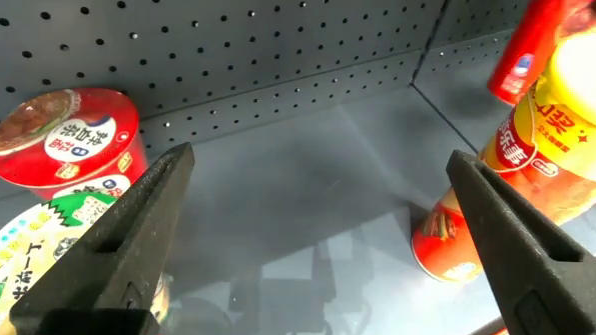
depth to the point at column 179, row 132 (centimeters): 35.5
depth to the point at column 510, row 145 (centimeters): 19.0
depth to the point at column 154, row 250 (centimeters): 9.5
